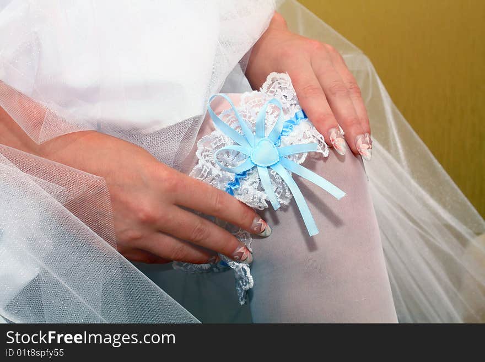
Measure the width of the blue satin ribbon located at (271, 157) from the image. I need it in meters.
0.080 m

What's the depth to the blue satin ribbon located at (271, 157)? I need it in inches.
23.3 in

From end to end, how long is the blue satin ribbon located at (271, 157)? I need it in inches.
4.9 in

